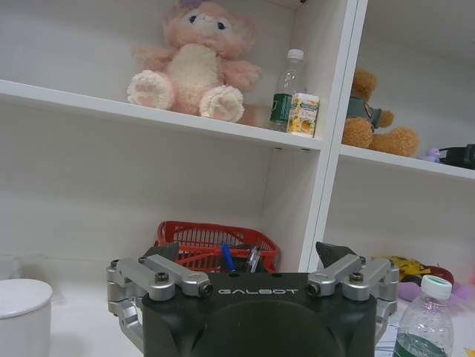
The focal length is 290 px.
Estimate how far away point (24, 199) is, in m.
0.627
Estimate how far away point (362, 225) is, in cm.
83.4
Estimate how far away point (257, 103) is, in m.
0.698
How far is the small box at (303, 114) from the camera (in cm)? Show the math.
True span ≈ 5.0 cm
Edges: (289, 112), (316, 117)
Apparent span = √((316 - 289)² + (117 - 112)²) = 27 px
Depth = focal length · true span / apparent span = 290 · 5.0 / 27 = 53.7 cm
